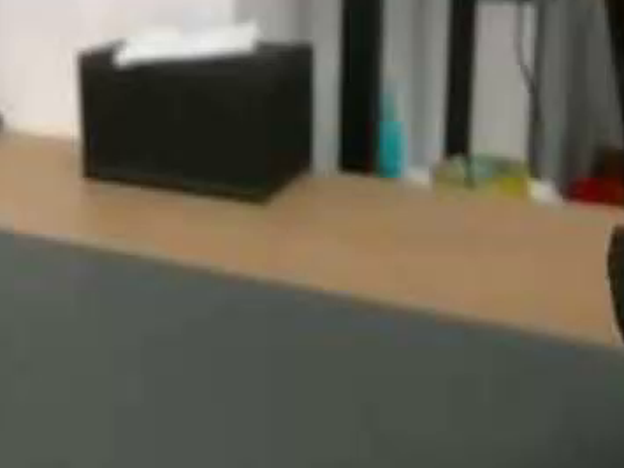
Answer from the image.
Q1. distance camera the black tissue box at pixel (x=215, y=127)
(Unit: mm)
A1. Approximately 777 mm.

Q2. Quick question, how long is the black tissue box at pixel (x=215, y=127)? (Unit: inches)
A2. Approximately 8.8 in.

